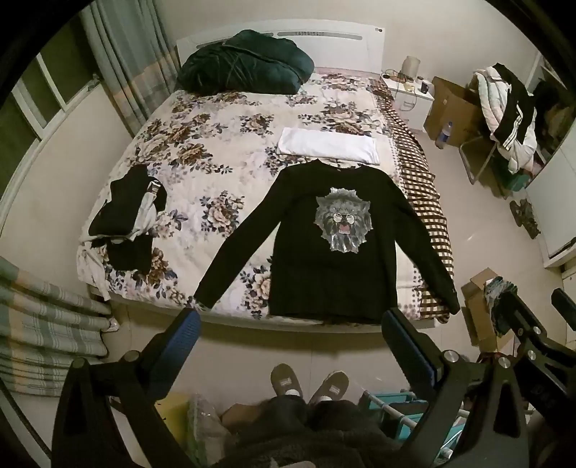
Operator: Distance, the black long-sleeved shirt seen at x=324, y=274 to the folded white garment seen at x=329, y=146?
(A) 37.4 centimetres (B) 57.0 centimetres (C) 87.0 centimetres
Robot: B
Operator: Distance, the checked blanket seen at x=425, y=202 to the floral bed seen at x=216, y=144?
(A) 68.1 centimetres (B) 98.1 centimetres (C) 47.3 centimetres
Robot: B
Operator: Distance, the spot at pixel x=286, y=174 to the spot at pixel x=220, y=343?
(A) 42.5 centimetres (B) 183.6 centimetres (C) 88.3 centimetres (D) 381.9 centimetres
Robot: C
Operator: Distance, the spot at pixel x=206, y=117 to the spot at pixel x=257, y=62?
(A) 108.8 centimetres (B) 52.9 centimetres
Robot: B
